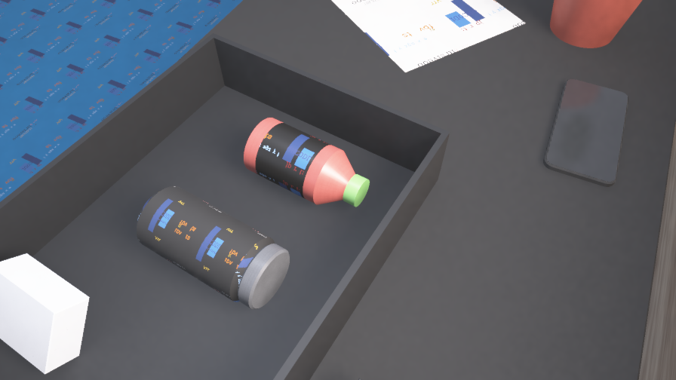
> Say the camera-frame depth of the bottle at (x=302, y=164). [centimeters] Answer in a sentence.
The distance from the camera to the bottle at (x=302, y=164) comes out to 49.3 centimetres.
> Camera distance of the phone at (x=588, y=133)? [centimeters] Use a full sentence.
The camera sees the phone at (x=588, y=133) at a depth of 58.8 centimetres.
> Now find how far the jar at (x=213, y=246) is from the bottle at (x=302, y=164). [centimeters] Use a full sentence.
A straight line from the bottle at (x=302, y=164) to the jar at (x=213, y=246) would be 11.9 centimetres long.
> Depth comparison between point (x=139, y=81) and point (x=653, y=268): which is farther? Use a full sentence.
Of point (x=139, y=81) and point (x=653, y=268), the camera is farther from point (x=139, y=81).
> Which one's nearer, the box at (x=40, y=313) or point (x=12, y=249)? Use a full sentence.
Between point (x=12, y=249) and the box at (x=40, y=313), the nearer to the camera turns out to be the box at (x=40, y=313).
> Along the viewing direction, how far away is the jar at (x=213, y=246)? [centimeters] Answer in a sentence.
The distance from the camera to the jar at (x=213, y=246) comes out to 43.1 centimetres.
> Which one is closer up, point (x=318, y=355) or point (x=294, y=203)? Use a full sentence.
Of the two, point (x=318, y=355) and point (x=294, y=203), the one nearest the camera is point (x=318, y=355).
